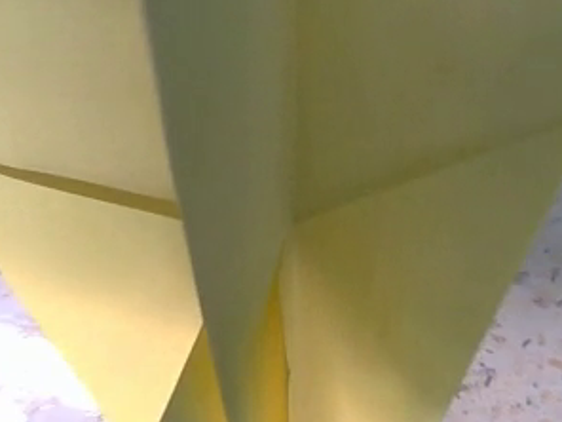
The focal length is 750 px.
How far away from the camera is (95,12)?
0.12 metres

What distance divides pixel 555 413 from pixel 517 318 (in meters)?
0.02

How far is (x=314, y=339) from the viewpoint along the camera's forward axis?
120 mm

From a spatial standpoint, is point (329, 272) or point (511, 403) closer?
point (329, 272)

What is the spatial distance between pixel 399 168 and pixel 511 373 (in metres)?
0.06

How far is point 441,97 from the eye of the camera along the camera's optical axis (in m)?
0.10

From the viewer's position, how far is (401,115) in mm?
106

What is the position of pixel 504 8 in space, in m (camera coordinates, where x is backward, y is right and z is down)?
(-0.098, 0.029, -0.026)

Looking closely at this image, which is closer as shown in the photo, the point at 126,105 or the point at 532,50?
the point at 532,50

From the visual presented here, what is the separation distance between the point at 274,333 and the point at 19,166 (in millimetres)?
54

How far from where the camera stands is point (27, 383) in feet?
0.46

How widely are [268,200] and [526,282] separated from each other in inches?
2.12

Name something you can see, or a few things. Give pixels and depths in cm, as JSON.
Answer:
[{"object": "paper plane", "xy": [253, 164], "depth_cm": 10.6}]

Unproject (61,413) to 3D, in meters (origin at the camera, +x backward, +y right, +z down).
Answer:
(-0.141, -0.043, 0.039)

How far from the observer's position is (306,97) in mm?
113

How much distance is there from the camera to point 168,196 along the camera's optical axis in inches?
5.15

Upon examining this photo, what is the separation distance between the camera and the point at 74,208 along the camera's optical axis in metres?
0.13
